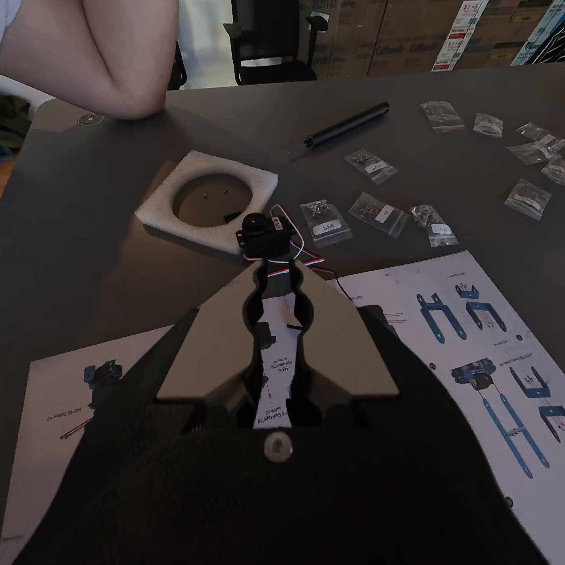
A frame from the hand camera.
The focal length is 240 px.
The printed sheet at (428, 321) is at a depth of 21.1 cm.
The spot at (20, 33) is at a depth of 24.2 cm.
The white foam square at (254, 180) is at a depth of 27.6 cm.
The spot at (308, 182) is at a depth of 29.5 cm.
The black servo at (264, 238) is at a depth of 20.9 cm.
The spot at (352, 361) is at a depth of 7.3 cm.
